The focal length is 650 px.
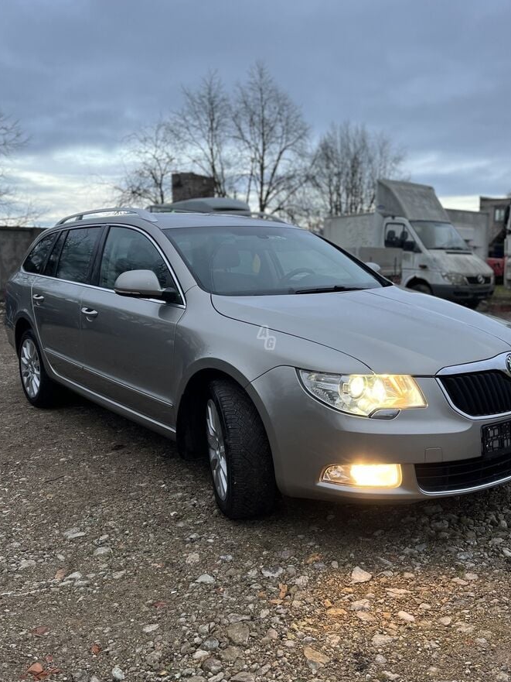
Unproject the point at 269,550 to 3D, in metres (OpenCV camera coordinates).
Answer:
(0.07, 1.01, 3.14)

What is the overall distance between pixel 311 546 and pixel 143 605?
854mm

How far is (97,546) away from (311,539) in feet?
3.53

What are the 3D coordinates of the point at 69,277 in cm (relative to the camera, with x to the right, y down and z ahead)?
(-147, -50, 518)

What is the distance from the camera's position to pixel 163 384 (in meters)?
3.85

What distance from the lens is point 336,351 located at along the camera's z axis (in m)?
2.97

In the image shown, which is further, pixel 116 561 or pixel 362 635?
pixel 116 561

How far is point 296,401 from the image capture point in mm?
2950

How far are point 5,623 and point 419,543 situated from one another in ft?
6.18

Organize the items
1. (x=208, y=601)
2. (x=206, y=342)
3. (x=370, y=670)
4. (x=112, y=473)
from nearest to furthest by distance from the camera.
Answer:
(x=370, y=670)
(x=208, y=601)
(x=206, y=342)
(x=112, y=473)

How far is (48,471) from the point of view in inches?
173

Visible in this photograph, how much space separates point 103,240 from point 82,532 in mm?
2205

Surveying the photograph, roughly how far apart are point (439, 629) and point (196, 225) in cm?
286

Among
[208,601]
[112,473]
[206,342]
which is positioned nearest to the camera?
[208,601]

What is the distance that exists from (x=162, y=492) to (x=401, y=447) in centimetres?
169

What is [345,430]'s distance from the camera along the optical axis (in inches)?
112

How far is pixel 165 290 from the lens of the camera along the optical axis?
3.84m

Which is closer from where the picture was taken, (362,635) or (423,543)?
(362,635)

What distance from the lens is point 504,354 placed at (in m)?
3.14

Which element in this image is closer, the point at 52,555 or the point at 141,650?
the point at 141,650

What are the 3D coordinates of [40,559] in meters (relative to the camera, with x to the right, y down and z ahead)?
(-1.05, 1.06, 3.20)

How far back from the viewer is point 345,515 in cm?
345

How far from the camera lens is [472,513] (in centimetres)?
346
